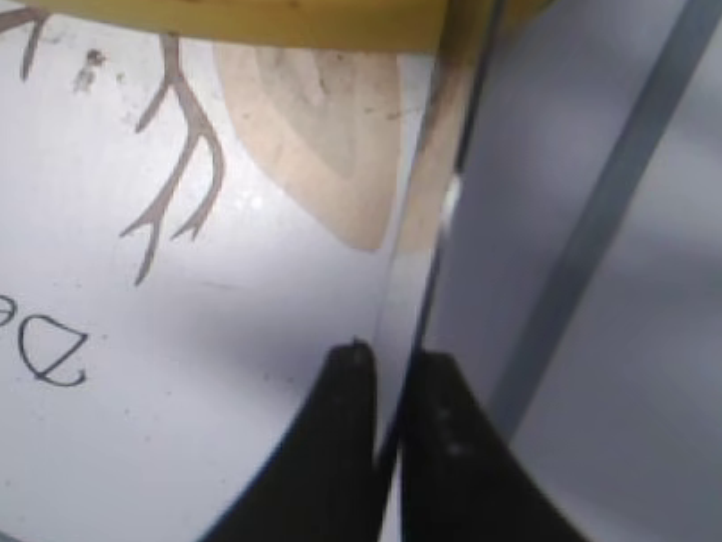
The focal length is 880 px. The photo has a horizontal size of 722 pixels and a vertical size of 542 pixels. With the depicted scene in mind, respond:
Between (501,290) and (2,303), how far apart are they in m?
0.11

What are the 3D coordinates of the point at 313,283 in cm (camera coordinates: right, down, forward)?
(-1.1, 0.3, 20.1)

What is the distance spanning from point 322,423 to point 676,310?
0.13 meters

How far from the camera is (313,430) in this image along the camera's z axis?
0.10 m

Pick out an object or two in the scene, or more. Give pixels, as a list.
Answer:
- thin blade [447, 204]

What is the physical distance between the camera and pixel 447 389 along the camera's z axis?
0.353ft

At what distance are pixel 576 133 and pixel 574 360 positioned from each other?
52mm

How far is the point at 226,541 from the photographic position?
0.08 meters

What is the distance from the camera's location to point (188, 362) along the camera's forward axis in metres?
0.20

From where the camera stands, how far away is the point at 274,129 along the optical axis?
0.637 feet

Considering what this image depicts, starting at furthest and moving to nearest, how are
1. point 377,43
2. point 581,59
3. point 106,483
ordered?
point 106,483, point 581,59, point 377,43

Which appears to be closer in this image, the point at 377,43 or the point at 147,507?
the point at 377,43

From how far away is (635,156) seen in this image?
7.64 inches

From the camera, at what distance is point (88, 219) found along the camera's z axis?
0.20m

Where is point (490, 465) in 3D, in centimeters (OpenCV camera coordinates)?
(1.3, 2.0, 9.1)

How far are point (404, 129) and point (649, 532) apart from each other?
0.362 feet

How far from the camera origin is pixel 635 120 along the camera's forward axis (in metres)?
0.19

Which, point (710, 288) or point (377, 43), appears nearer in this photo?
point (377, 43)
